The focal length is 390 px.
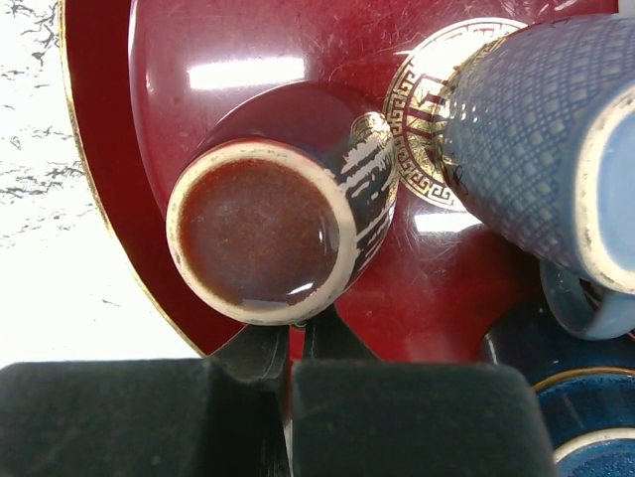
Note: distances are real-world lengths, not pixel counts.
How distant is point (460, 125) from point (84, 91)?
135 mm

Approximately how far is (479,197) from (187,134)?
0.396 feet

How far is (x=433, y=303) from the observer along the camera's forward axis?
17.8 cm

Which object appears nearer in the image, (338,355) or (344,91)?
(338,355)

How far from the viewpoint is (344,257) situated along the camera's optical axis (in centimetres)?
8.5

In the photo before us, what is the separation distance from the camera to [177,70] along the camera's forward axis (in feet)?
0.51

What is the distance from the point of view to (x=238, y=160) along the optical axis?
7.9cm

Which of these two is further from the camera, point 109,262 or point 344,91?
point 109,262

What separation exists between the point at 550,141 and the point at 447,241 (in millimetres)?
96

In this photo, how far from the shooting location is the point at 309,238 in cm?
8.4

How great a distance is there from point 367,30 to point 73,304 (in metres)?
0.20

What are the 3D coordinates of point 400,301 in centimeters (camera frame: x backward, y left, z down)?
(-18.0, -3.7, 2.8)

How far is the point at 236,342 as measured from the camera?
8.9 cm

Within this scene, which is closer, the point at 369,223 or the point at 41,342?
the point at 369,223

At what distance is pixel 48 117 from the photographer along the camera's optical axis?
17.5 centimetres

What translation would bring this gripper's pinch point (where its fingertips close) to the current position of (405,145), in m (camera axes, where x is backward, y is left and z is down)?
(-0.005, -0.040, -0.057)

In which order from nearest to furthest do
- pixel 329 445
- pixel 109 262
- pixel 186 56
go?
pixel 329 445 → pixel 186 56 → pixel 109 262

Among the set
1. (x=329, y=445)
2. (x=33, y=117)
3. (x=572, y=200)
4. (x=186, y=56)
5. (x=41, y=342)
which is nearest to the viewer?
(x=329, y=445)

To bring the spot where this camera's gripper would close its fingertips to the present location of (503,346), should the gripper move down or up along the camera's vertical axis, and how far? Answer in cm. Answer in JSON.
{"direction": "down", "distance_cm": 2.3}

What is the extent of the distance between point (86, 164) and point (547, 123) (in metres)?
0.15

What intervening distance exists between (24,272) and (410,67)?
22.0 centimetres

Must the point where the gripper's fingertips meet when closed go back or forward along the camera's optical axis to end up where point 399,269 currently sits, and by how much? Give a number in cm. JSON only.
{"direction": "forward", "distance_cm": 2.5}

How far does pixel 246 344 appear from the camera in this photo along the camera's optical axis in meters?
0.09

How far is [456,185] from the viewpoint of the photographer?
4.87 inches

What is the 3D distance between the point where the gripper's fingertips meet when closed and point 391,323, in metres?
0.06

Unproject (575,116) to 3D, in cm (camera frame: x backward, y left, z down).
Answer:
(-6.8, -4.5, -2.2)

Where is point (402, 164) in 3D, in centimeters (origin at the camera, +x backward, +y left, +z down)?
(-15.7, -3.3, -3.1)
